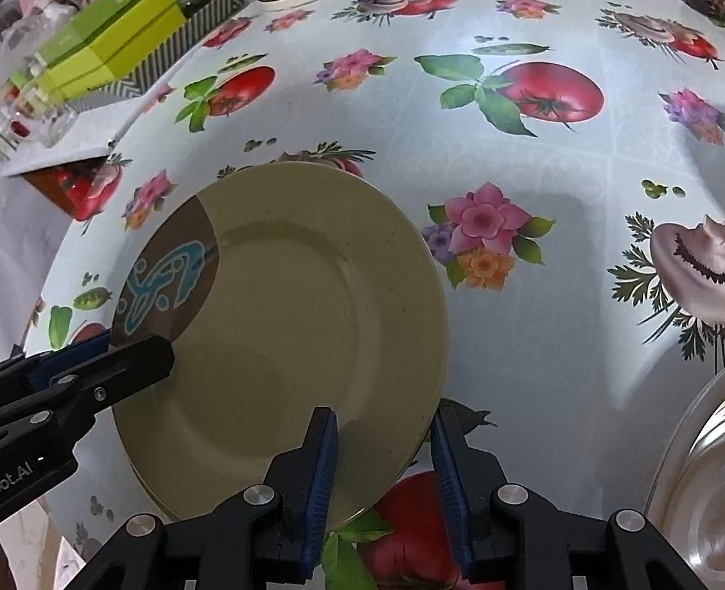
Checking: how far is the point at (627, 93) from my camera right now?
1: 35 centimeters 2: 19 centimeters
2: 19 centimeters
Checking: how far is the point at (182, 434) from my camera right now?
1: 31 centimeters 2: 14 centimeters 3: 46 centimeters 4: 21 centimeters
2: 14 centimeters
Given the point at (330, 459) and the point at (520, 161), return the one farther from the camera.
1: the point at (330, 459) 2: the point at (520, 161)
2: the point at (520, 161)
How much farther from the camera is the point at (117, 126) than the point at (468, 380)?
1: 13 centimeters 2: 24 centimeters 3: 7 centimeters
2: 24 centimeters
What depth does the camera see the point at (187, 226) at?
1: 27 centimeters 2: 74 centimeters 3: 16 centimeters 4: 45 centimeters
3: 16 centimeters
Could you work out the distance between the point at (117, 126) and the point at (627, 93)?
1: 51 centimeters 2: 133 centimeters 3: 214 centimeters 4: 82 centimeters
1: 51 centimeters
